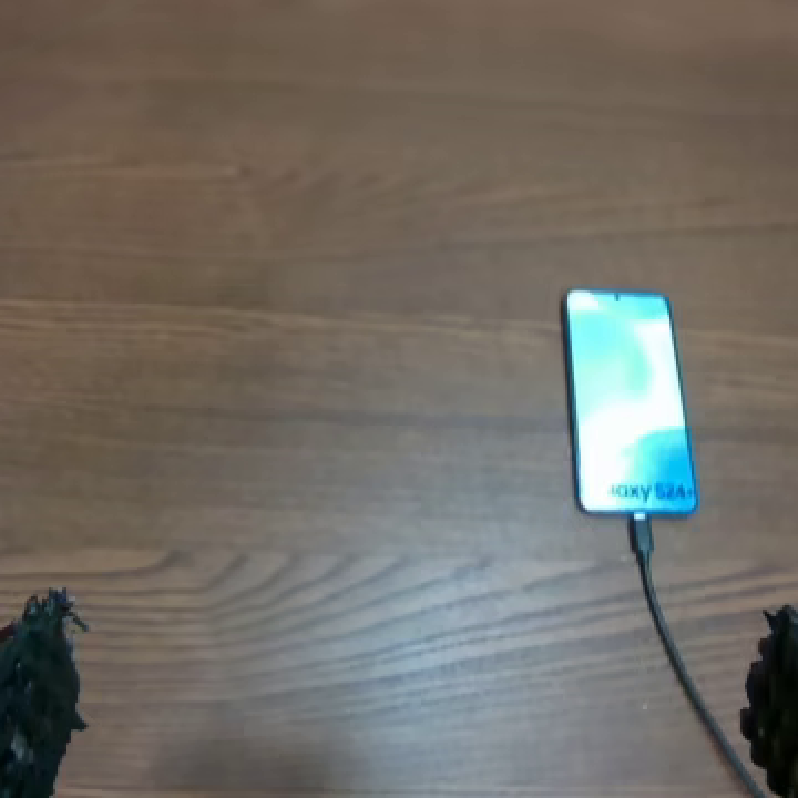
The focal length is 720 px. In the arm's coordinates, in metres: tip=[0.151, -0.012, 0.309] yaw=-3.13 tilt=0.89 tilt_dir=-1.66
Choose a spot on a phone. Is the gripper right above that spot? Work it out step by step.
Phone: pixel (635, 473)
Where the gripper would land: (346, 710)
Error right in the image ≈ 0.172 m
Error up in the image ≈ 0.137 m
Image right, in the arm's axes = (cos(yaw), sin(yaw)) = (cos(-3.13), sin(-3.13)) = (-1.000, -0.012)
Image up, in the arm's axes = (-sin(yaw), cos(yaw)) = (0.012, -1.000)
Move = error right × image right + error up × image up = 0.172 × (-1.000, -0.012) + 0.137 × (0.012, -1.000) = (-0.170, -0.139) m
Target = tip + move = (0.151, -0.012) + (-0.170, -0.139) = (-0.019, -0.151) m
Length of the move = √((-0.170)² + (-0.139)²) = 0.220 m
Lined up (within 0.02 m)? 0.220 ≥ 0.02, so no
